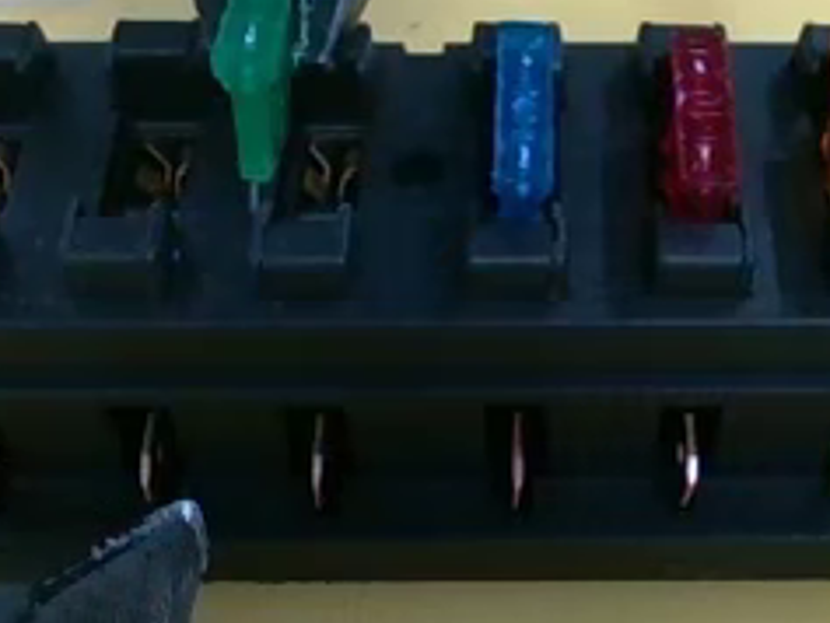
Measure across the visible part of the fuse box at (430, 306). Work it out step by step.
Real size ≈ 4.8 cm
Opposite edges: (430, 54), (430, 575)
Size in pixels = 575 - 54 = 521 px
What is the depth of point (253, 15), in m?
0.107
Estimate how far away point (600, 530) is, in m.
0.124
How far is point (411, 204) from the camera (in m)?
0.119
